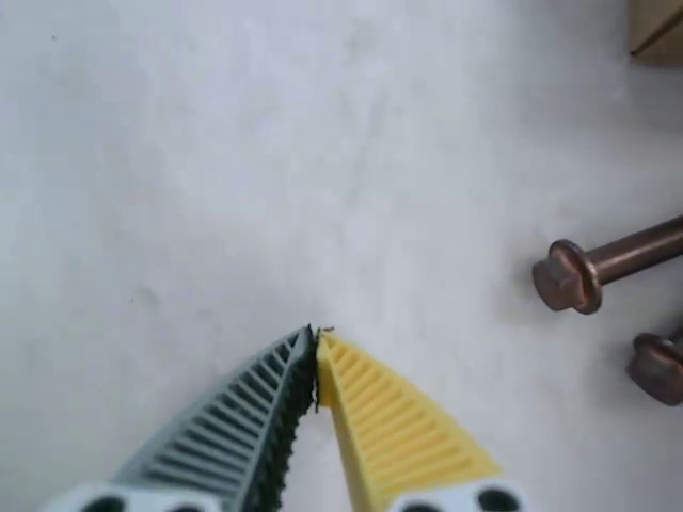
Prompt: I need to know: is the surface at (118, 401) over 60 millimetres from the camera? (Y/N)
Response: Y

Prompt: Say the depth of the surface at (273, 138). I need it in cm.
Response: 15.5 centimetres

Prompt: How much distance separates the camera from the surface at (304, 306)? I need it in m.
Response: 0.147 metres

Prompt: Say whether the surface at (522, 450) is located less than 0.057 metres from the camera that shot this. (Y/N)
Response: N

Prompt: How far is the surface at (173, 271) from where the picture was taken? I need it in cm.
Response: 15.3 centimetres

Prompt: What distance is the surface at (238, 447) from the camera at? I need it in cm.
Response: 8.8 centimetres

